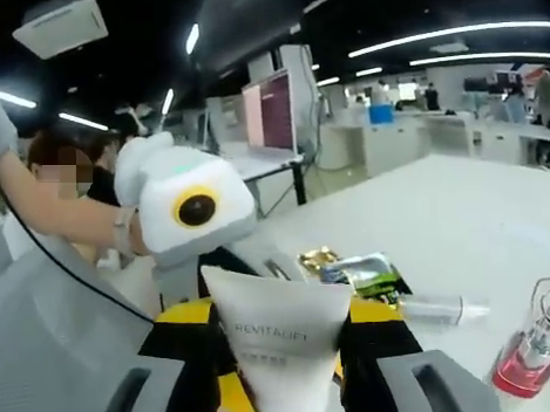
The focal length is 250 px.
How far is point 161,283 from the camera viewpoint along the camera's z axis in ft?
0.496

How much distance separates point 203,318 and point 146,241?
0.247 ft

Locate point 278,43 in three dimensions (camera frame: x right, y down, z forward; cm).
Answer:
(0.6, -37.6, 49.0)

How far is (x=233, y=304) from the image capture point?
9.0 cm

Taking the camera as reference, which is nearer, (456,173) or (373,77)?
(456,173)

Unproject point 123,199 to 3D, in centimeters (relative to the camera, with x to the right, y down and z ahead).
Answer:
(-10.1, -0.3, 14.4)

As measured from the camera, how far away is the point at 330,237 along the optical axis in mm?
499

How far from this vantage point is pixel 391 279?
1.080 feet

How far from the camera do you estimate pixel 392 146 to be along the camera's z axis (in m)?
2.512

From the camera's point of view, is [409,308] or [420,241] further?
[420,241]

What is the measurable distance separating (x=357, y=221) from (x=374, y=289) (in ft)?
0.792

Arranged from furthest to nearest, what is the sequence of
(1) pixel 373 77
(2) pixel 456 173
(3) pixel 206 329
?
(1) pixel 373 77 → (2) pixel 456 173 → (3) pixel 206 329

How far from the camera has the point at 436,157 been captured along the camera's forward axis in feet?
3.104

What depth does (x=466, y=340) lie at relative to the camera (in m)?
0.189

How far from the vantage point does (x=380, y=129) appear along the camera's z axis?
8.562 feet

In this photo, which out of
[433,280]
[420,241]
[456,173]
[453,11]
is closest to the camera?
[433,280]

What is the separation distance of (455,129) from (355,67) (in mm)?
3816

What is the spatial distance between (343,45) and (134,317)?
5.419 m

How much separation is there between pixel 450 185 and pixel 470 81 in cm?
479.8

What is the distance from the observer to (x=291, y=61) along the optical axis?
4043 mm

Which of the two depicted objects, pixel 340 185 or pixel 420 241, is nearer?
pixel 420 241

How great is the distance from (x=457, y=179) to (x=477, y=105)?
15.193 feet

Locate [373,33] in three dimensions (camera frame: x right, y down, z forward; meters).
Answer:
(1.832, -3.207, 3.559)
